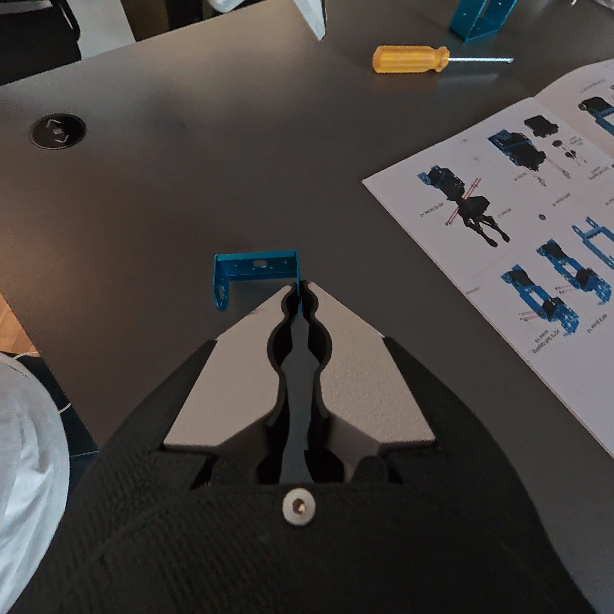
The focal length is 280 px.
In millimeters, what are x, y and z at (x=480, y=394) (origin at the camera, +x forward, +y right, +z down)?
(157, 96, 49)

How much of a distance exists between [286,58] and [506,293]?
10.50 inches

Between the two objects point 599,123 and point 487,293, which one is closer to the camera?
point 487,293

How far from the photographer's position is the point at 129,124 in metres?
0.205

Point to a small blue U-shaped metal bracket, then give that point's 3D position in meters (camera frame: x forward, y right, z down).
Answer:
(255, 271), at (0.154, -0.028, -0.019)

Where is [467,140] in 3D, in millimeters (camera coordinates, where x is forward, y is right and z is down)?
(236, 132, -137)

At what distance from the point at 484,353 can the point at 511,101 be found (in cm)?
25.0

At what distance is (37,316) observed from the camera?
14.7 cm

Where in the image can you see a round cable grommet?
[57,131]

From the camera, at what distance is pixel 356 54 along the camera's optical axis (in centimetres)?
26.6

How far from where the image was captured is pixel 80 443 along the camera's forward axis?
0.941 feet

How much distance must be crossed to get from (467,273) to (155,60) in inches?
11.67

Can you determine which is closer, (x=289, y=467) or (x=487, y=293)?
(x=289, y=467)

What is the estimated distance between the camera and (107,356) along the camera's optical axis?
0.143 meters

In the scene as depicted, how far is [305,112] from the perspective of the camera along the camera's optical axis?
22.9 cm

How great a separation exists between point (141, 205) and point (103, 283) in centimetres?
5.7

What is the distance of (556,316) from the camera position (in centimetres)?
18.1

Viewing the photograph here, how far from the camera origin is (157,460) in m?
0.061

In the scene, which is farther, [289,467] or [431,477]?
[289,467]
